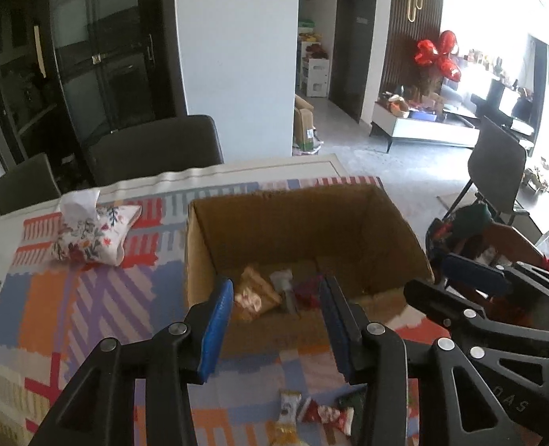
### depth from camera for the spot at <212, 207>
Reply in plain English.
Seen from the camera, the spot at <212, 207> lies at a depth of 0.274 meters.

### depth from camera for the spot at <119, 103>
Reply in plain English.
Seen from the camera, the spot at <119, 103> lies at a depth of 1.088 meters.

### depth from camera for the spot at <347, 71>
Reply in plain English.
Seen from the camera, the spot at <347, 71> lies at a depth of 2.630 meters.

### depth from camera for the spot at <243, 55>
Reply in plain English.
Seen from the camera, the spot at <243, 55> lies at a depth of 1.006 meters.

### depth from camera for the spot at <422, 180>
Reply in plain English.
Seen from the camera, the spot at <422, 180> lies at a depth of 1.821 meters.

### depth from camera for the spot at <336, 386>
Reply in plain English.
Seen from the camera, the spot at <336, 386> lies at a depth of 0.255 meters.

